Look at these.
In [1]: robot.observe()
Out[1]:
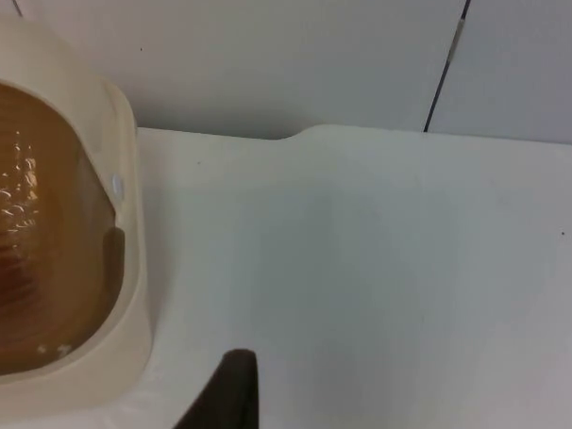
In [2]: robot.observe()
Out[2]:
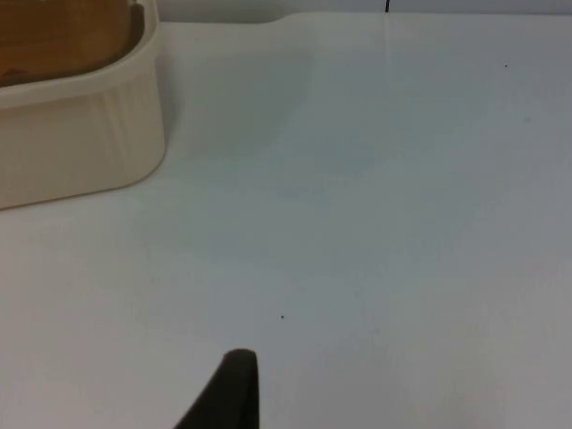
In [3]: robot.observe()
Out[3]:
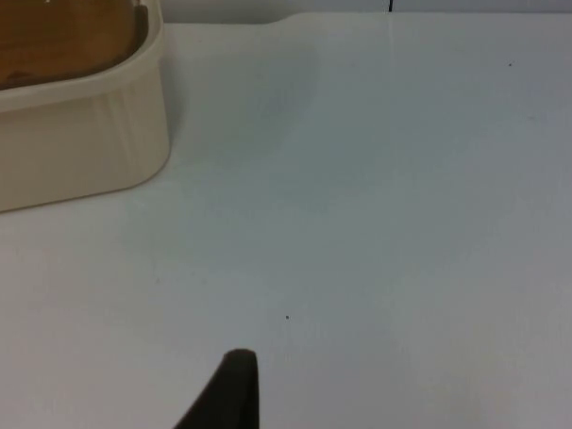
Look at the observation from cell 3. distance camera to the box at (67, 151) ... 47.8 centimetres
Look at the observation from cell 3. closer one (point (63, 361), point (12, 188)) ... point (63, 361)
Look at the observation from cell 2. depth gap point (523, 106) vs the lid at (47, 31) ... 18.5 centimetres
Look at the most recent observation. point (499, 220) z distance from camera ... 50.2 centimetres
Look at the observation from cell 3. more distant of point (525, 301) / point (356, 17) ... point (356, 17)
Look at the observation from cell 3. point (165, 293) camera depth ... 45.9 centimetres
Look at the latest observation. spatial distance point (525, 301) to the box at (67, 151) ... 38.5 centimetres
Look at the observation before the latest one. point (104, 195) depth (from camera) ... 53.2 centimetres
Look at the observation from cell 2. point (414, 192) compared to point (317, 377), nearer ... point (317, 377)
